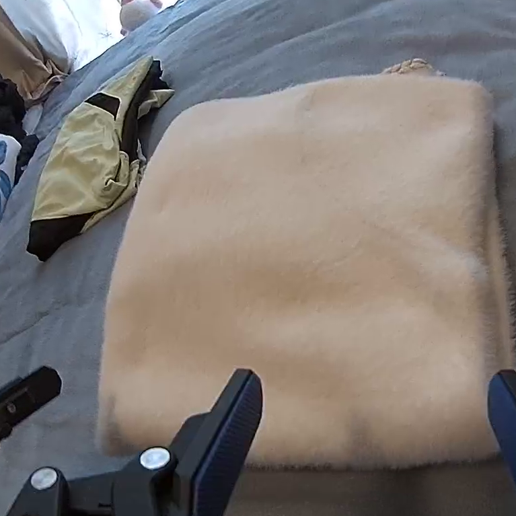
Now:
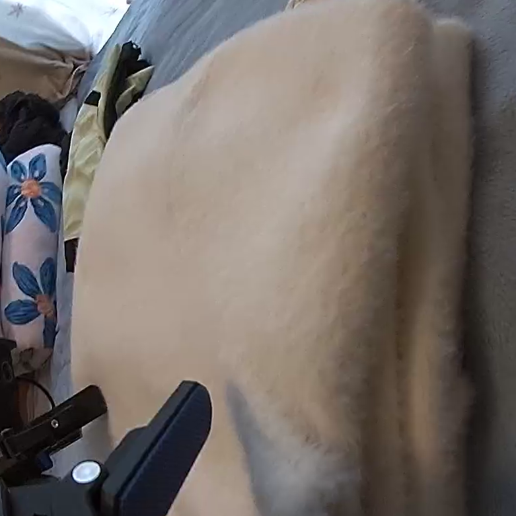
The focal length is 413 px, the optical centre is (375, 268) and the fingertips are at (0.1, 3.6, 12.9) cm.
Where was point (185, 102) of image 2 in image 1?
[298, 105]
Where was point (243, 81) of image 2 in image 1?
[356, 103]
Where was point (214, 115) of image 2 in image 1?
[335, 116]
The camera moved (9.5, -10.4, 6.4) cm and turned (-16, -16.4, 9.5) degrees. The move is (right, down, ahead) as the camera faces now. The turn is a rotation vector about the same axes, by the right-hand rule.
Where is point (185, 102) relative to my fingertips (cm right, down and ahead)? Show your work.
Match in image 1: (298, 105)
Lens distortion: too large to triangulate
Depth by eye ~ 18.3 cm
Right of the camera ~ -9.7 cm
Down from the camera ~ -8.5 cm
From the fingertips = (right, down, depth) - fingertips = (-9.7, -8.5, 18.3) - (0.1, 3.6, 12.9) = (-9.8, -12.1, 5.4) cm
Is that point where the fingertips would close? no
